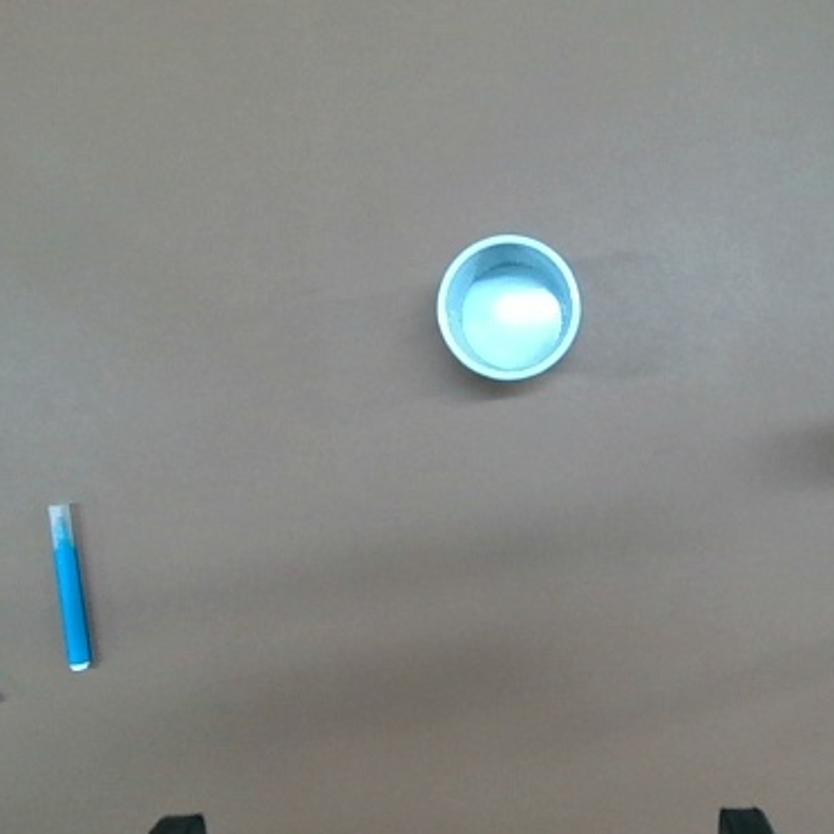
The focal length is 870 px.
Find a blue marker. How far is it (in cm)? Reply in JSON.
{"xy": [61, 528], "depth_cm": 66.8}
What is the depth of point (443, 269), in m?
0.636
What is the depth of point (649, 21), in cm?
60.8
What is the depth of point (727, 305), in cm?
63.2
